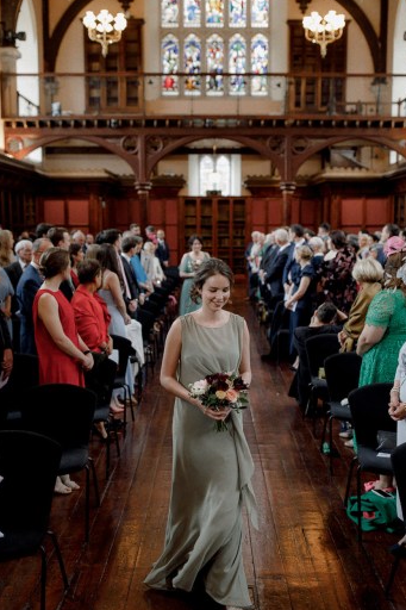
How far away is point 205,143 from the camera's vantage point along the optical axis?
22.4m

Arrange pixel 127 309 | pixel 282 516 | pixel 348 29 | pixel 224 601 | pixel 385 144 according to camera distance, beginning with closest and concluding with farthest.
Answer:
pixel 224 601 < pixel 282 516 < pixel 127 309 < pixel 385 144 < pixel 348 29

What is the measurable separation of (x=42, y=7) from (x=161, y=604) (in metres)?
20.7

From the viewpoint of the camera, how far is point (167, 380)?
12.1 ft

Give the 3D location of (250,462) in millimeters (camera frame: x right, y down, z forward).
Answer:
(243, 804, 3731)

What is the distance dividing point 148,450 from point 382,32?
18802 mm

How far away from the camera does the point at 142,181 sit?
18533 millimetres

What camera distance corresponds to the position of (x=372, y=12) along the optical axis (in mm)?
21723

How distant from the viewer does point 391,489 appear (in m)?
5.06

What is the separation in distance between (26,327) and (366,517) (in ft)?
10.5

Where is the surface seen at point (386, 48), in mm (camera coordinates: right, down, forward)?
(5393, -7545, 21568)

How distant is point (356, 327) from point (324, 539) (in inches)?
75.0

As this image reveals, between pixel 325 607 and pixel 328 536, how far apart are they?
33.8 inches

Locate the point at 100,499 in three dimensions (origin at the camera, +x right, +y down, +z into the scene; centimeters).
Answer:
(-72, 137, 515)

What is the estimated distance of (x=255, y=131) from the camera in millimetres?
18269

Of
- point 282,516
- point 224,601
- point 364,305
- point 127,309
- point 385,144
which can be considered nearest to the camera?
point 224,601

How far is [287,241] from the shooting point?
10367 millimetres

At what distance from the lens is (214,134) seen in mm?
18267

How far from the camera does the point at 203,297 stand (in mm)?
3735

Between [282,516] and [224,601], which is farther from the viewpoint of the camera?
[282,516]

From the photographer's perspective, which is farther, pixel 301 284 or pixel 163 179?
pixel 163 179

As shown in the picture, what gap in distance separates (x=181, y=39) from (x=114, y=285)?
56.1 feet

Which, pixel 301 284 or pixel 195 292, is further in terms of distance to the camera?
pixel 301 284
